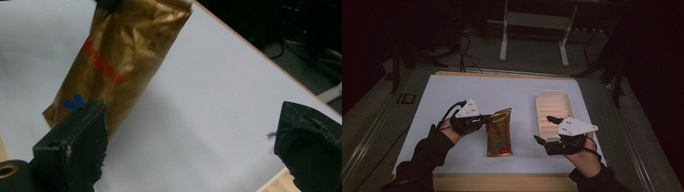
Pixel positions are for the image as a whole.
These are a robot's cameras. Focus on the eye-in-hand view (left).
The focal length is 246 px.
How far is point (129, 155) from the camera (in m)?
0.31
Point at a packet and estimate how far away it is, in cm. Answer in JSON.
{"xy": [120, 54], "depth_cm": 21.1}
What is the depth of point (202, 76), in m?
0.45
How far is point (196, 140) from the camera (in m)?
0.35
